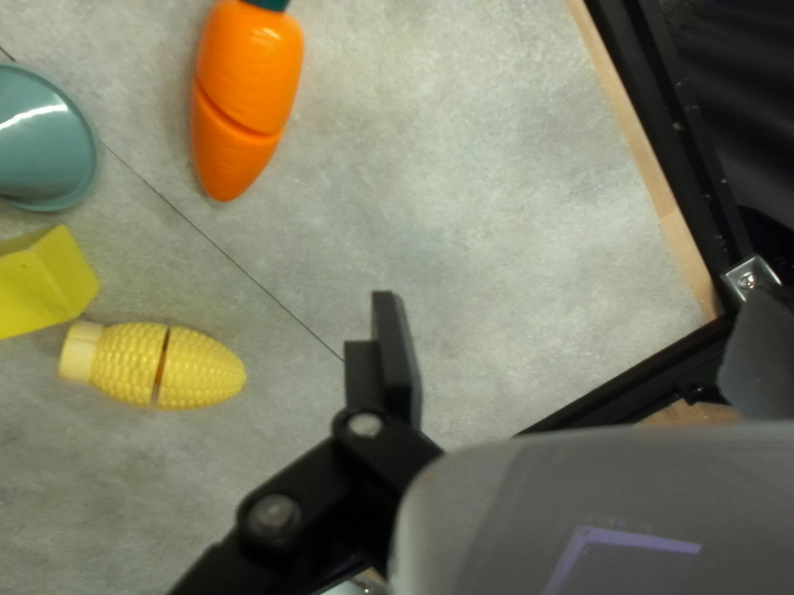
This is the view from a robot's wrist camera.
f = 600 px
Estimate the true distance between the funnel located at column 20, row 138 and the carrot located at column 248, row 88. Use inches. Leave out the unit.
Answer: 3.1
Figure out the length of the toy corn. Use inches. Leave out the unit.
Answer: 3.0
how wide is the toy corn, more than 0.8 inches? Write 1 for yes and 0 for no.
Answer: 1
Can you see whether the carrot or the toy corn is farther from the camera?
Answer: toy corn
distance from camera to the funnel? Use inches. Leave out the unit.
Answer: 7.8
